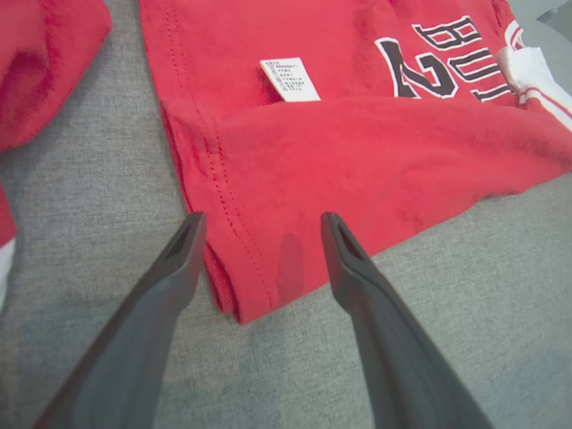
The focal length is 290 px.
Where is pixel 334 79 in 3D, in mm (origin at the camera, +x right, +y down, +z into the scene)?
(27, -76, 166)

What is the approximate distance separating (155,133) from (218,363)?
96mm

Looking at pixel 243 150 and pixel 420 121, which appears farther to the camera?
pixel 420 121

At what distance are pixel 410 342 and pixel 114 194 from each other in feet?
0.35

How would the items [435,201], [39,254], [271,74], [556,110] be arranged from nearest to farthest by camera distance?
[39,254] < [271,74] < [435,201] < [556,110]

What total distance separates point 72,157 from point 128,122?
2.6 centimetres

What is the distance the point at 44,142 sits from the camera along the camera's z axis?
98 millimetres

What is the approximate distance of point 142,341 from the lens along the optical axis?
6.2 centimetres

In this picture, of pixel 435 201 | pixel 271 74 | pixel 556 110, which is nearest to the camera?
pixel 271 74

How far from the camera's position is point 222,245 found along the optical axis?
0.379 ft

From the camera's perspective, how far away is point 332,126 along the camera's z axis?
5.94 inches

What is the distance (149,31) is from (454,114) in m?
0.17

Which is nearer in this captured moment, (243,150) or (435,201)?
(243,150)

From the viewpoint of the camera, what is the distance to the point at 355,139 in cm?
15.8

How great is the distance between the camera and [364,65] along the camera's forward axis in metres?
0.18

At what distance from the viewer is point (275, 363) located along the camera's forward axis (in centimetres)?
12.0

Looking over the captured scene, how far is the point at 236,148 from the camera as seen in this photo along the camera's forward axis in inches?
5.03

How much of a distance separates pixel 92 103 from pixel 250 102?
2.75 inches

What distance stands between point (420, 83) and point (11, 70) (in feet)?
0.68

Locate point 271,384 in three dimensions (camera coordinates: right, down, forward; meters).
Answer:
(-0.006, 0.068, 0.117)

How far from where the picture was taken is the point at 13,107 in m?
0.07

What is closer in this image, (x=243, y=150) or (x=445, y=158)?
(x=243, y=150)

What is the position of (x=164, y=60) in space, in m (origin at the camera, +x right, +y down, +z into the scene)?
(-0.055, -0.070, 0.125)
